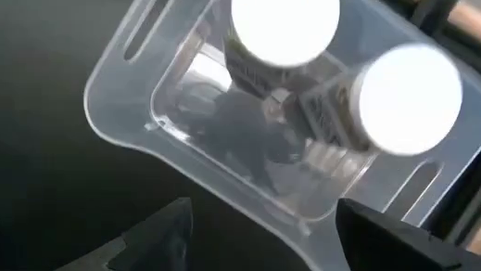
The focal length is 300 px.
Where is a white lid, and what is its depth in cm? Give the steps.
Position in the image: (284, 19)
Edges: (234, 29), (335, 29)
Apparent size = 335 - 234 = 101 px
Real size ≈ 4.1 cm
Distance = focal length × real size / apparent size = 300 × 4.1 / 101 = 12.2 cm
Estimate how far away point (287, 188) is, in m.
0.24
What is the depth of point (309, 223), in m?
0.24
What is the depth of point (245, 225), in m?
0.25
